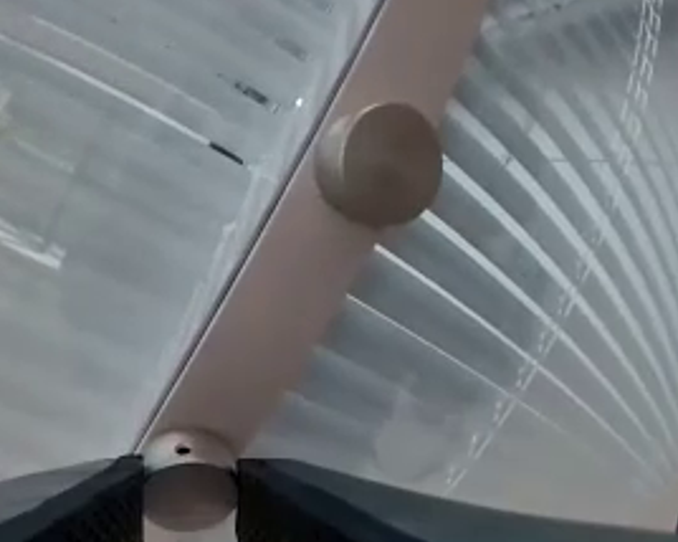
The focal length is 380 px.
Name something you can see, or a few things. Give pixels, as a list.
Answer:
- small pale round knob (185, 464)

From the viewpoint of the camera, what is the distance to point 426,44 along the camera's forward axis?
11.1 cm

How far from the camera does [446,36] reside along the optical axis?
114 millimetres

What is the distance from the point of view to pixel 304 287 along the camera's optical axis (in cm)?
11.5

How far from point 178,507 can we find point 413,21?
6.09 inches

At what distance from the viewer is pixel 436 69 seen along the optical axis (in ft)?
0.37

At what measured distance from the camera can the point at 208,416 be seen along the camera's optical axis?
108mm

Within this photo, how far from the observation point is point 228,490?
0.306ft

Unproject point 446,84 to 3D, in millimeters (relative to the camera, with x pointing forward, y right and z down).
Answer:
(116, 35, -55)

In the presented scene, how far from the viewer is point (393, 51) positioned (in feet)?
0.35

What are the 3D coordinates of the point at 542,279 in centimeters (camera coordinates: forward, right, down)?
(18.2, 9.4, 0.4)

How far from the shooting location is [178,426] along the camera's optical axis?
0.10 m
